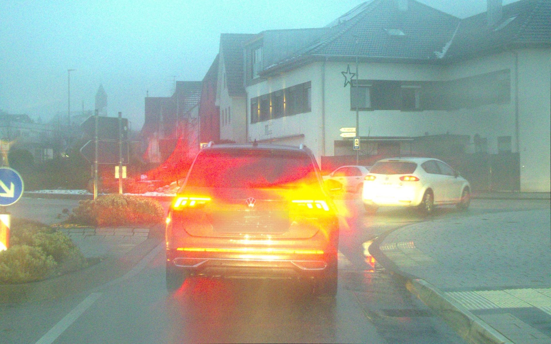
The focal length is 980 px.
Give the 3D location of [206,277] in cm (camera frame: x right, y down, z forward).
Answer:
(-65, 105, 949)

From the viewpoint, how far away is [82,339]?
26.5 ft

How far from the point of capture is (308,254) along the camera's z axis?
9499mm

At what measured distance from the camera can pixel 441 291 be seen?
10.4 meters

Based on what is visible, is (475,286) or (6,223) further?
(6,223)

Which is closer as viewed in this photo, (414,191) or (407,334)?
(407,334)

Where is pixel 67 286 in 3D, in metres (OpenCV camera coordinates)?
(-2.16, 1.23, 10.33)

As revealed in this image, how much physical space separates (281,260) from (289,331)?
35.2 inches

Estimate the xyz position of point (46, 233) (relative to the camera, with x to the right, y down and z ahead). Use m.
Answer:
(-2.60, 0.75, 11.29)

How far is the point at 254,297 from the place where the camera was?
9.44 meters

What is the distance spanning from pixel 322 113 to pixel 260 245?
4569 centimetres

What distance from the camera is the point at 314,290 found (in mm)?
9527

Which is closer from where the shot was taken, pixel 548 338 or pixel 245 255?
pixel 548 338

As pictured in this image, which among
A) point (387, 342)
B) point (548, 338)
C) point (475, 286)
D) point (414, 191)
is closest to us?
point (548, 338)

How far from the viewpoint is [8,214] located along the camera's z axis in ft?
35.3

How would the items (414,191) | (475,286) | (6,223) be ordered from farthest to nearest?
(414,191) → (6,223) → (475,286)

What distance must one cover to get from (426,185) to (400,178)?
66 centimetres

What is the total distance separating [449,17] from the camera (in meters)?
62.1

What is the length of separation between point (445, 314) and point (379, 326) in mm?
937

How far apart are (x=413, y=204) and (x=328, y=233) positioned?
15.0 m

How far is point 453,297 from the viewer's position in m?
9.89

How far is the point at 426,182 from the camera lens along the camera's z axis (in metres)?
24.4

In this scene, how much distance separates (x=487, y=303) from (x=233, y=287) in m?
2.41
